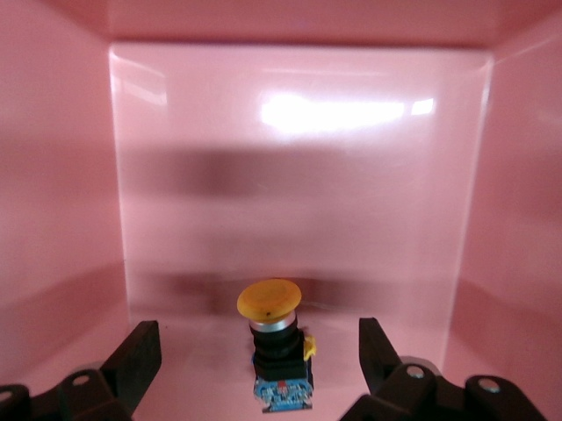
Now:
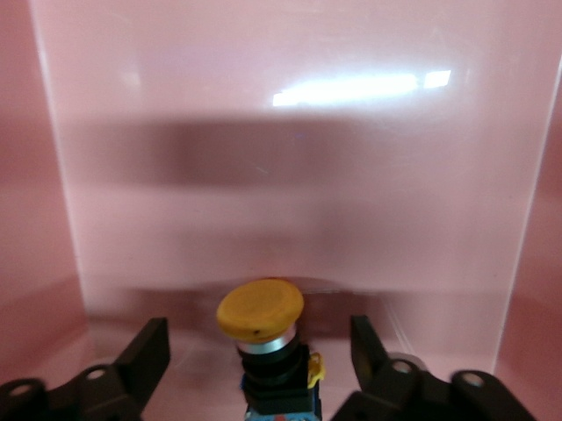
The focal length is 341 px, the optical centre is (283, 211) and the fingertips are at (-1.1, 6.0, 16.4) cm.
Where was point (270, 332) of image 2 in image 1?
[277, 315]
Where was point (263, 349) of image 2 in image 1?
[271, 328]
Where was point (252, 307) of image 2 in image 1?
[264, 297]
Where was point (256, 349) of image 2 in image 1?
[265, 328]
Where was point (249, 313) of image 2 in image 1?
[262, 301]
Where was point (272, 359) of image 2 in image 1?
[277, 336]
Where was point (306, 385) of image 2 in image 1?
[302, 357]
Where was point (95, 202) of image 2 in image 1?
[141, 207]
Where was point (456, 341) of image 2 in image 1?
[417, 318]
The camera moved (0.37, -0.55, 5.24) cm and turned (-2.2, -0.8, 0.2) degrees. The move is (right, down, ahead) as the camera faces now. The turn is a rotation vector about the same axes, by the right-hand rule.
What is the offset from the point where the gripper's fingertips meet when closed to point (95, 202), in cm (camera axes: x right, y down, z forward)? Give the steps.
Same point in image 1: (141, 207)
Lens distortion: small
Without the rotation = (141, 207) rotated by (2.2, 0.8, -0.2) degrees = (146, 194)
Parallax in x = 146 - 95 = 51 px
Pixels from centre = 146 - 283 = -137 px
Depth = (focal length * move right - pixels from centre * move ahead) / parallax = (341 * 0.37 - (-137) * 5.24) / 51 = (126.17 - (-717.88)) / 51 = 844.05 / 51 = 16.6 cm
Right of the camera = (x - centre x) * depth / focal length = (95 - 283) * 16.6 / 341 = -9.2 cm
Down from the camera = (y - centre y) * depth / focal length = (202 - 211) * 16.6 / 341 = -0.4 cm
From the fingertips = (right, down, depth) - fingertips = (-9.2, -0.4, 16.6) - (-1.1, 6.0, 16.4) = (-8.1, -6.4, 0.2) cm
Between the fingers? no
